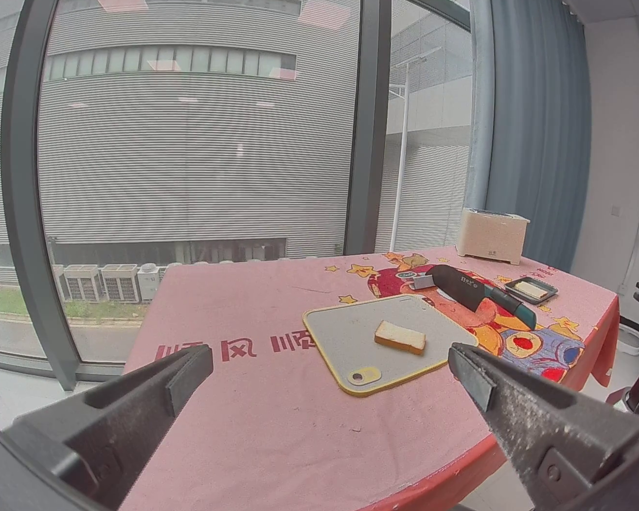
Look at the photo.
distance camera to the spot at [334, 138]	41.5 in
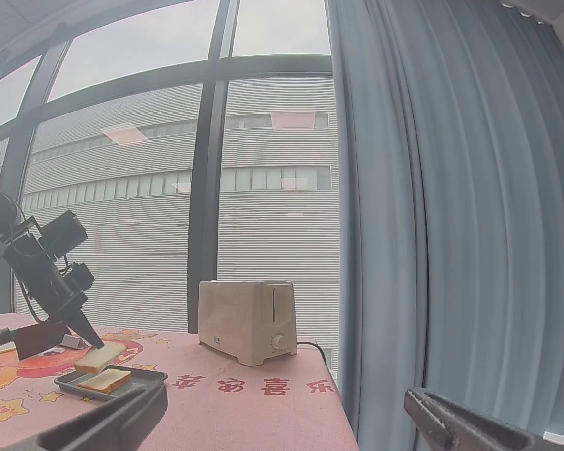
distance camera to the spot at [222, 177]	42.9 in
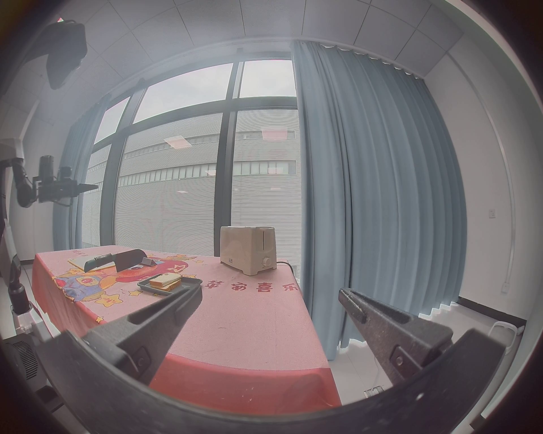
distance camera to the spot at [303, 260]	33.2 in
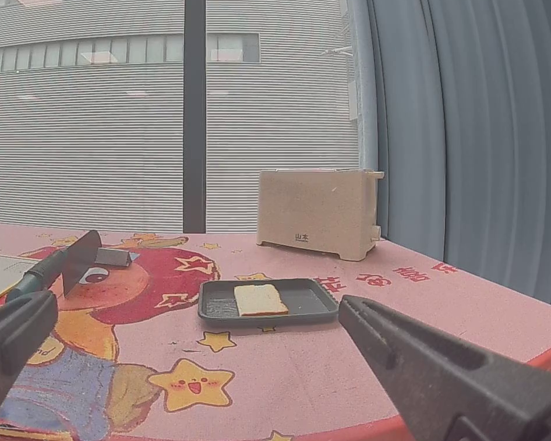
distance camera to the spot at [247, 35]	37.1 in
